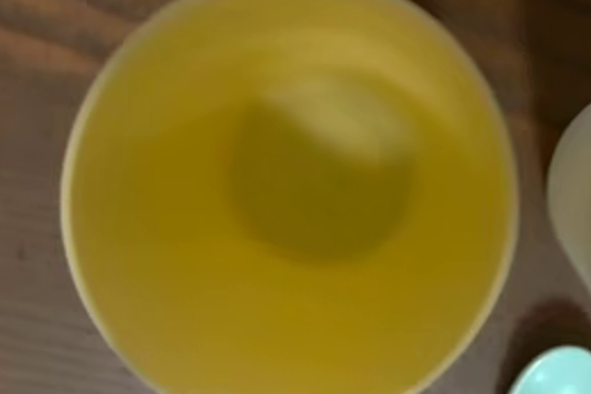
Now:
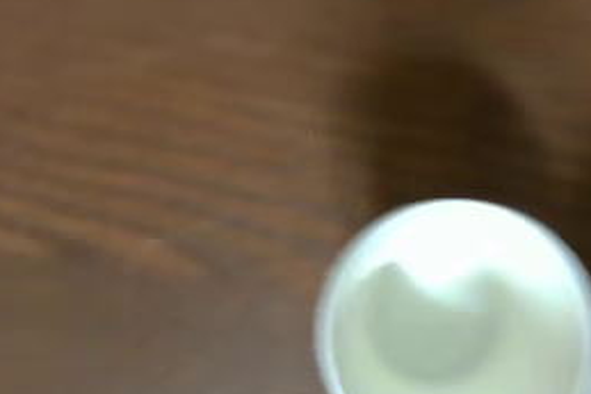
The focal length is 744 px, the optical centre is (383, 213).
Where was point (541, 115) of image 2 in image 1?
out of view
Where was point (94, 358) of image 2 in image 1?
hidden
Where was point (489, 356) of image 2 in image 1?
out of view
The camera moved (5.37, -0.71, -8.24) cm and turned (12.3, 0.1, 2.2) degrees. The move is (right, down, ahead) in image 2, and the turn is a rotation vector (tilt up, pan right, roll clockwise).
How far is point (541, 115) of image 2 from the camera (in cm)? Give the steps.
In image 1: out of view, so can't triangulate
Depth by eye ≈ 29.5 cm
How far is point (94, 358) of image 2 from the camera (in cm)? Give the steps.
In image 1: hidden, so can't triangulate
Depth by eye ≈ 28.5 cm
